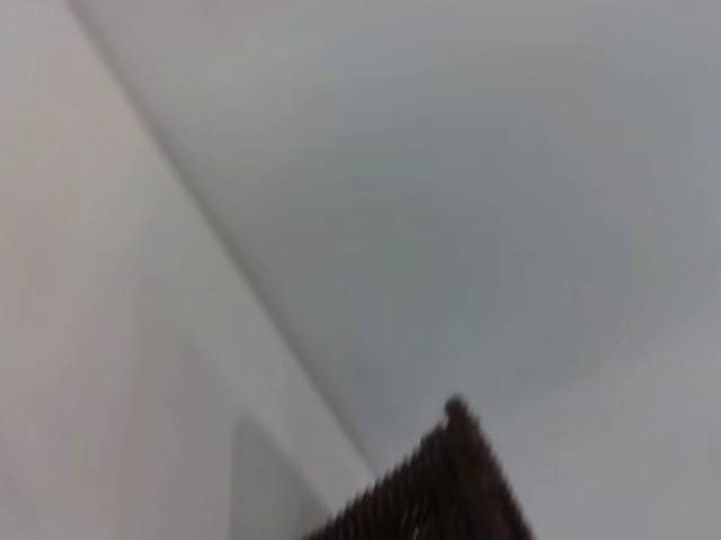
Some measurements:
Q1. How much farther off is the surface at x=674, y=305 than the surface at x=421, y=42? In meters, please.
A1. ~0.116 metres

